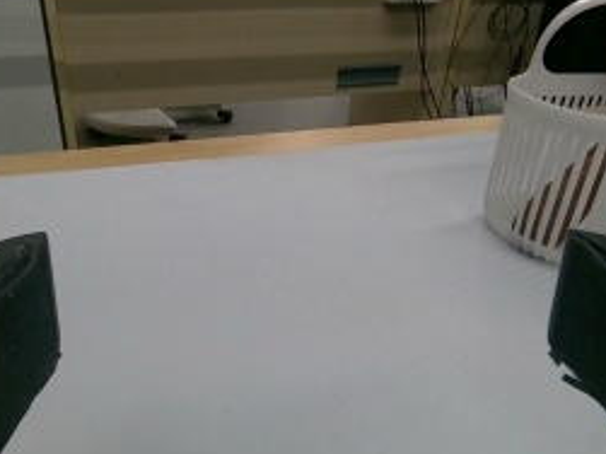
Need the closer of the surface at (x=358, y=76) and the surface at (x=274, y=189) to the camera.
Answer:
That would be the surface at (x=274, y=189).
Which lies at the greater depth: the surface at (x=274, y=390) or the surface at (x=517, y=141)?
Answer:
The surface at (x=517, y=141) is further away.
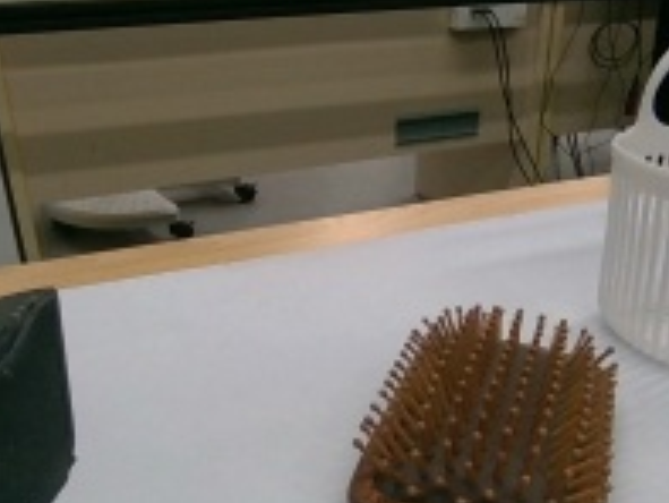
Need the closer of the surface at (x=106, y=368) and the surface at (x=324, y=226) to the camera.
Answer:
That would be the surface at (x=106, y=368).
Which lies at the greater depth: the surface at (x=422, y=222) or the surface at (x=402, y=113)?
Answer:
The surface at (x=402, y=113) is further away.
